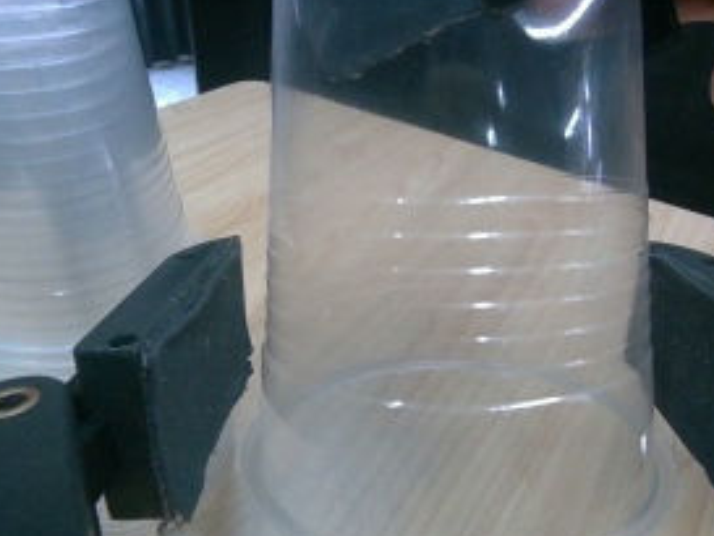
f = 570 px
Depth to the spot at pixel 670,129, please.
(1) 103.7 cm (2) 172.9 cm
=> (1)
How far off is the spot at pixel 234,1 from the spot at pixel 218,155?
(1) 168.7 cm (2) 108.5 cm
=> (2)
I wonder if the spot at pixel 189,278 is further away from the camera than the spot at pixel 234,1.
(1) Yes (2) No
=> (2)
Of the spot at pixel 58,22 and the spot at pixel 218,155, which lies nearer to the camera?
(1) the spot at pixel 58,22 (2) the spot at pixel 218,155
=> (1)
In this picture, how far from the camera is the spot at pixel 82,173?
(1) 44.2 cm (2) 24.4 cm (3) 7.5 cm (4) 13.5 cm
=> (4)
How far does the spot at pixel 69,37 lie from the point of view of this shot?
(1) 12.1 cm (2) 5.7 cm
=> (1)
